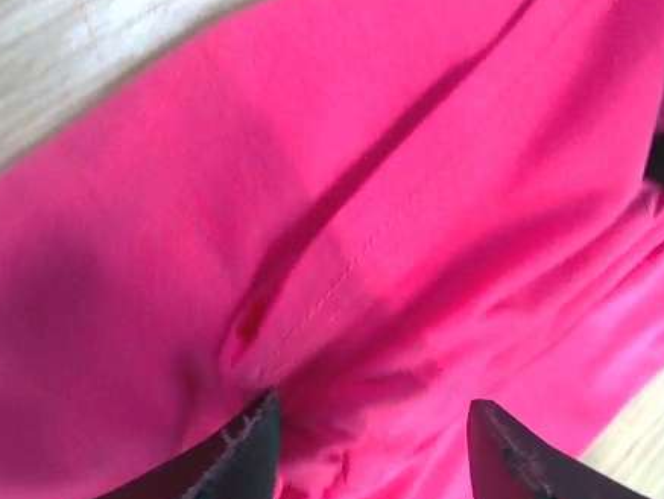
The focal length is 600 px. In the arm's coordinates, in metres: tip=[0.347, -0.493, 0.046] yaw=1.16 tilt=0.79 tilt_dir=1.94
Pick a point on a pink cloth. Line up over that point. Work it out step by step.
Pink cloth: at (369, 204)
Going straight down, the gripper lands at: (341, 380)
Gap right in the picture: about 0.009 m
Gap up in the picture: about 0.047 m
Picture right, in the arm's axes = (cos(yaw), sin(yaw)) = (cos(1.16), sin(1.16)) = (0.399, 0.917)
Picture up, in the arm's axes = (-sin(yaw), cos(yaw)) = (-0.917, 0.399)
Move = gap right * picture right + gap up * picture up = 0.009 * (0.399, 0.917) + 0.047 * (-0.917, 0.399) = (-0.040, 0.027) m
Target = tip + move = (0.347, -0.493) + (-0.040, 0.027) = (0.307, -0.466) m
Distance to move = sqrt((-0.040)^2 + 0.027^2) = 0.048 m
Lined up to begin with (within 0.02 m)? 0.048 >= 0.02, so no
